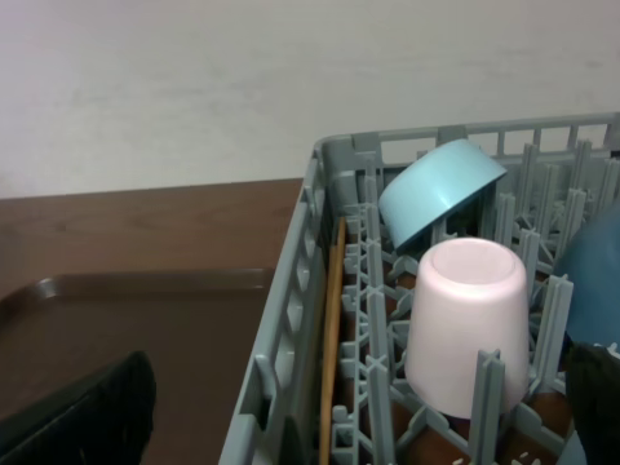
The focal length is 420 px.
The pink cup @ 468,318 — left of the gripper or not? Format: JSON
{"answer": false}
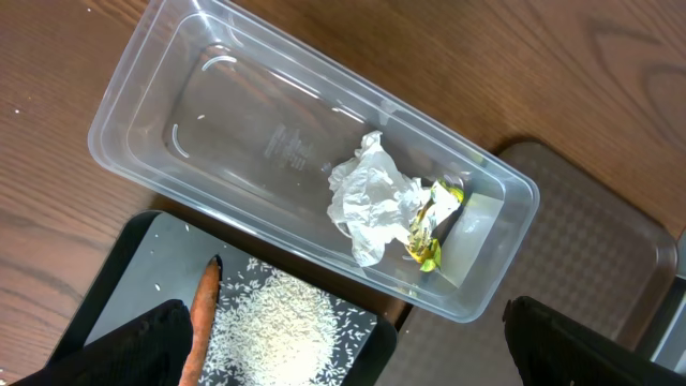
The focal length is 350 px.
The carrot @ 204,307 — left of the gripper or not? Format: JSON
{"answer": true}
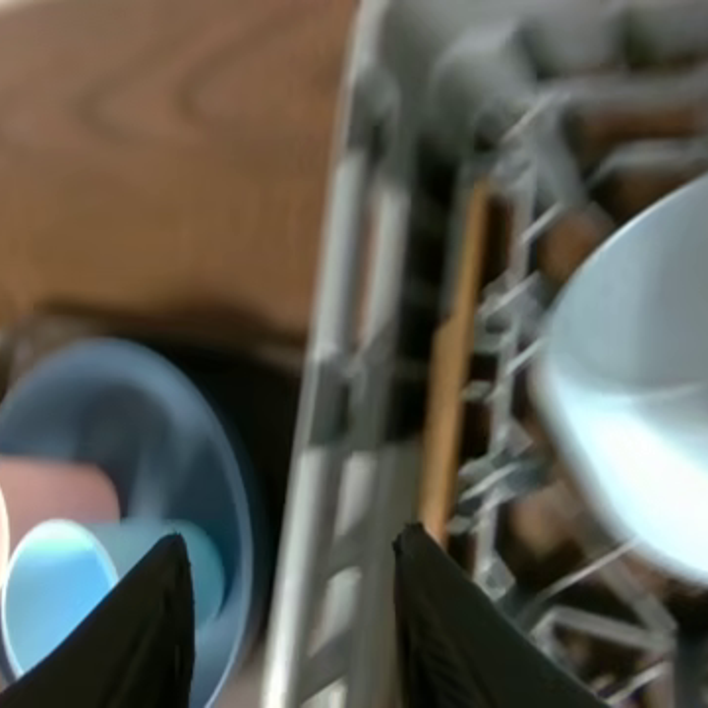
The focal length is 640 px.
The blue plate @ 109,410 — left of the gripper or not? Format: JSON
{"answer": true}
